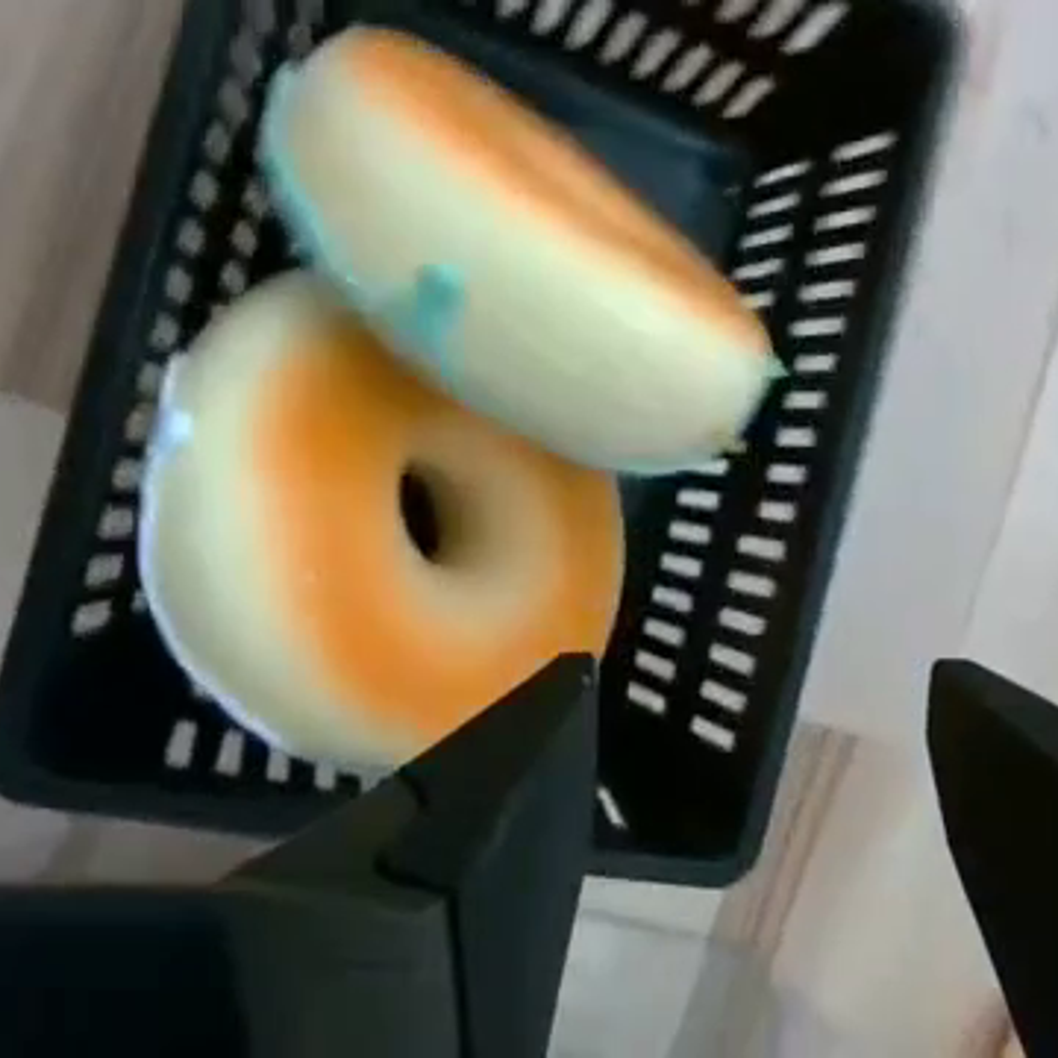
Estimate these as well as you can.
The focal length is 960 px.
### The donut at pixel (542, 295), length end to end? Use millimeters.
Measured along its longest side, the donut at pixel (542, 295) is about 73 millimeters.

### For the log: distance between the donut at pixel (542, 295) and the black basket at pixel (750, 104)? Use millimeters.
The estimated distance from the black basket at pixel (750, 104) to the donut at pixel (542, 295) is 102 millimeters.

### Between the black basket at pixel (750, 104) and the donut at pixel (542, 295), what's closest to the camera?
From the camera's viewpoint, the closer of the black basket at pixel (750, 104) and the donut at pixel (542, 295) is the donut.

